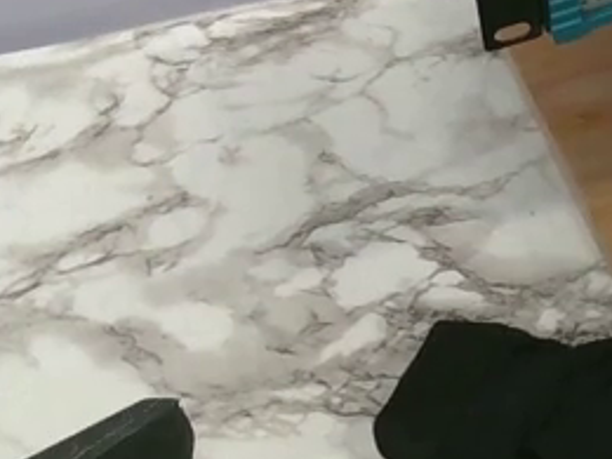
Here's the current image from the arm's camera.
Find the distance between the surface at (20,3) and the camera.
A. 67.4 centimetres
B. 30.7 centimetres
A. 67.4 centimetres
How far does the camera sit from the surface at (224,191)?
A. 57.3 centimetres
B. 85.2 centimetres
A. 57.3 centimetres
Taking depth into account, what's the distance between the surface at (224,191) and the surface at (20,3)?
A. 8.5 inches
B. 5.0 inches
A. 8.5 inches
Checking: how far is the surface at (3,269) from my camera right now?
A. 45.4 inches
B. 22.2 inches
B. 22.2 inches
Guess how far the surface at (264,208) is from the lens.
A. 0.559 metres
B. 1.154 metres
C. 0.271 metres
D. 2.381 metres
A. 0.559 metres
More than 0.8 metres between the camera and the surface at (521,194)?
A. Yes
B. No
B. No
